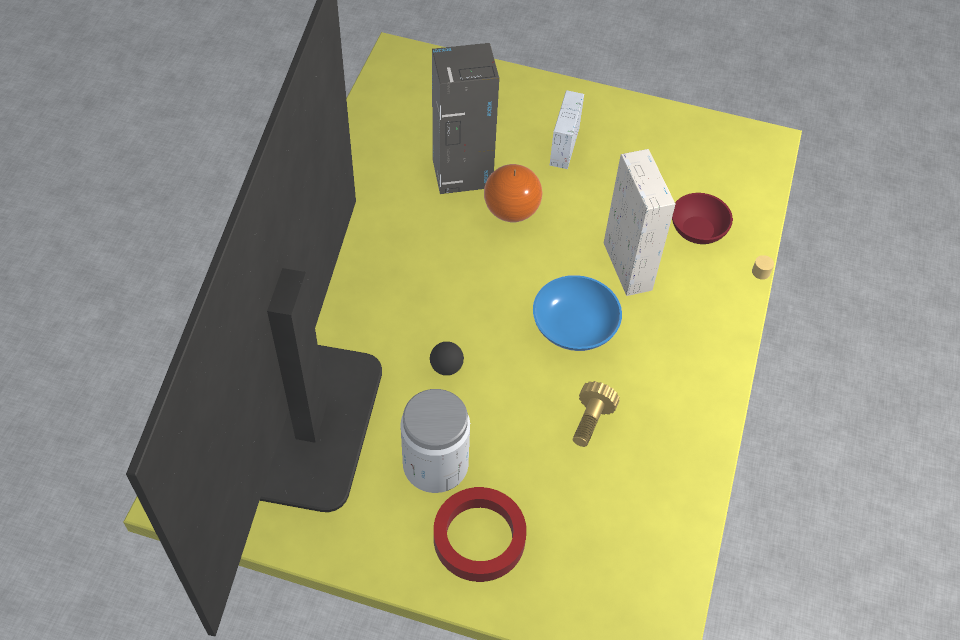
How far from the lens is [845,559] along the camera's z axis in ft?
6.831

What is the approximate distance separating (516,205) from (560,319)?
0.553 ft

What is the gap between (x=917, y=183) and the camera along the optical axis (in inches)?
102.86

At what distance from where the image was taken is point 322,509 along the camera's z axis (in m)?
1.304

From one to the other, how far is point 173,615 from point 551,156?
1.060 meters

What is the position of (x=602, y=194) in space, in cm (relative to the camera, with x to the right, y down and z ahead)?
(17.4, -17.8, 159.8)

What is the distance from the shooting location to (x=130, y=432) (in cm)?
218.7

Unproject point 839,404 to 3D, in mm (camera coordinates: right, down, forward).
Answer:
(725, 170, 2270)

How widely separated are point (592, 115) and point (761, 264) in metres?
0.358

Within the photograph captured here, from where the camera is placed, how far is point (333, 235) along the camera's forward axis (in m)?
1.380

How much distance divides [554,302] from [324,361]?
0.310 metres

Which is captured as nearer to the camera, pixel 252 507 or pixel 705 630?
pixel 252 507

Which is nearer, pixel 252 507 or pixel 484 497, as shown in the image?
pixel 252 507

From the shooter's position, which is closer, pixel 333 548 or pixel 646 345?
pixel 333 548

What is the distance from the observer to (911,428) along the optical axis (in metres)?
2.243

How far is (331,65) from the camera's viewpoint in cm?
122.9

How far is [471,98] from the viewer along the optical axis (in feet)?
4.741

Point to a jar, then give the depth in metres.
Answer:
[435,440], 1.233 metres
